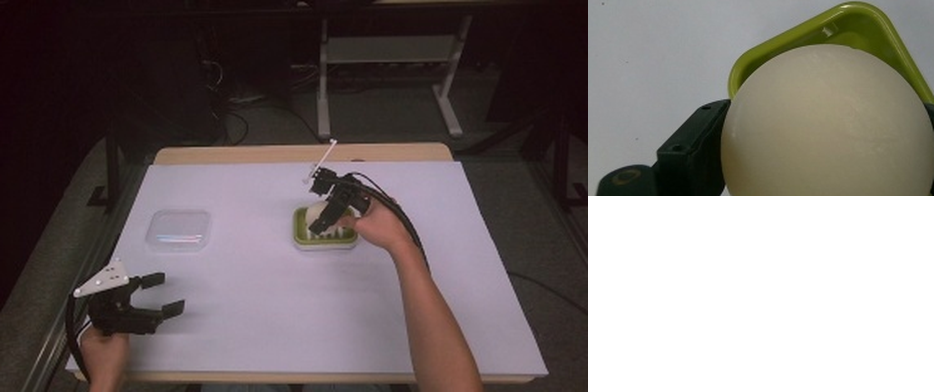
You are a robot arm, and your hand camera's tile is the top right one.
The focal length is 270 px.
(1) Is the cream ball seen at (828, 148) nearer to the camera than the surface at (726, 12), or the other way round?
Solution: the cream ball seen at (828, 148)
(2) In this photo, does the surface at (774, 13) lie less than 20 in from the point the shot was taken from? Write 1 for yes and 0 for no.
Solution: 1
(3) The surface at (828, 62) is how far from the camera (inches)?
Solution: 2.9 in
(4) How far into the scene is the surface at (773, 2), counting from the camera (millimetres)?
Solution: 182 mm
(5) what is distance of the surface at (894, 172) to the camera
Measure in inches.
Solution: 2.6 in
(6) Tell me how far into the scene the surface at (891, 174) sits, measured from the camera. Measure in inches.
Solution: 2.6 in
